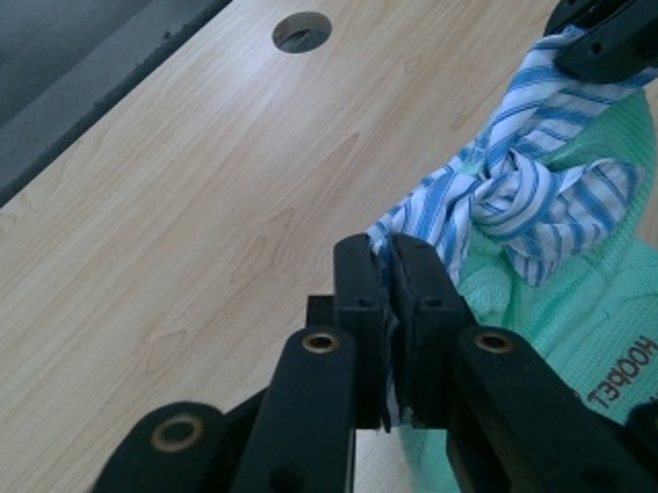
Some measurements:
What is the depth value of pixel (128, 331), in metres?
0.26 m
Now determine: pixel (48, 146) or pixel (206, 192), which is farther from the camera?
pixel (48, 146)
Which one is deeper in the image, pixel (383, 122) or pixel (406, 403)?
pixel (383, 122)
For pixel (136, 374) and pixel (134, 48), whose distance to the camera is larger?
pixel (134, 48)
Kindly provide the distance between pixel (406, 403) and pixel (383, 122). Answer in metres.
0.25 m
